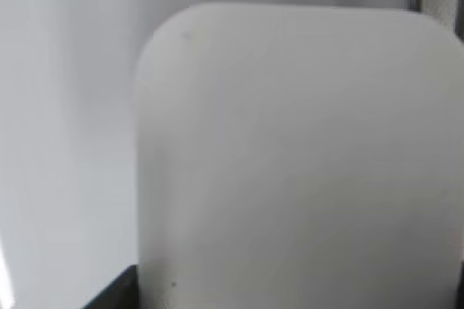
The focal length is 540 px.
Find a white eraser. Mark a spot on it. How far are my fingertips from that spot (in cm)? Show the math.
Where the fingertips would meet: pixel (293, 297), depth ≈ 12.1 cm
White eraser: pixel (303, 226), depth ≈ 10.0 cm
Forward = object depth − fingertip depth = 10.0 − 12.1 = -2.1 cm
Right of the fingertips ≈ 0.2 cm
Down from the fingertips ≈ -1.8 cm
Total distance = √(forward² + right² + down²) = √((-2.1)² + 0.2² + (-1.8)²) = 2.8 cm
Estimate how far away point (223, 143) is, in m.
0.097
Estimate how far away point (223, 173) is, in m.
0.098
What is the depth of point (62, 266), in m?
0.183
